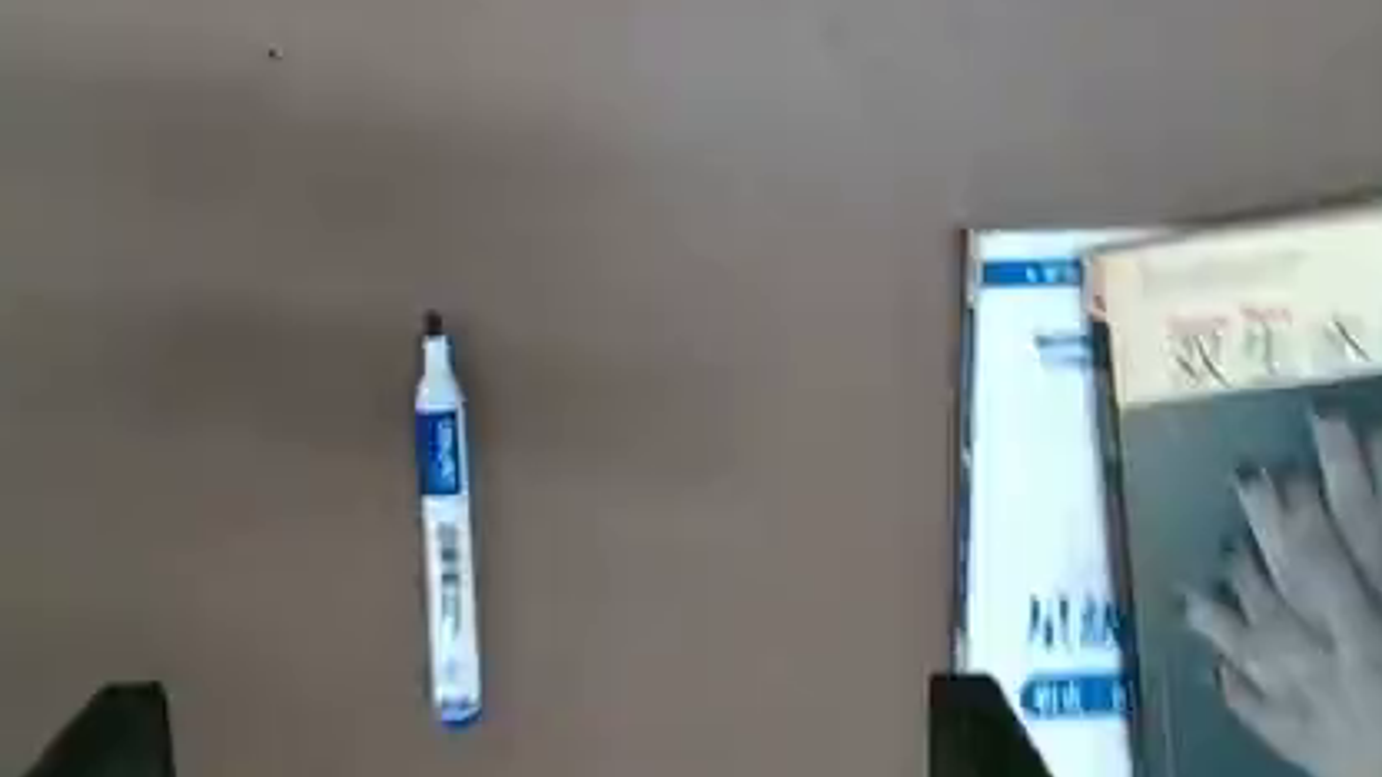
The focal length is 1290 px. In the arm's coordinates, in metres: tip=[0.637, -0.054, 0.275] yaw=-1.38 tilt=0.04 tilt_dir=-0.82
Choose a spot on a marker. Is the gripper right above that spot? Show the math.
Marker: at (440, 403)
Spot straight below the gripper: (581, 325)
Offset right in the image: about -0.045 m
Offset up in the image: about -0.023 m
Image right, in the arm's axes = (cos(yaw), sin(yaw)) = (cos(-1.38), sin(-1.38)) = (0.190, -0.982)
Image up, in the arm's axes = (-sin(yaw), cos(yaw)) = (0.982, 0.190)
Move = offset right * image right + offset up * image up = -0.045 * (0.190, -0.982) + (-0.023) * (0.982, 0.190) = (-0.031, 0.040) m
New position = tip + move = (0.637, -0.054) + (-0.031, 0.040) = (0.606, -0.014) m
Length of the move = sqrt((-0.031)^2 + 0.040^2) = 0.051 m
Lined up (within 0.02 m)? 0.051 >= 0.02, so no
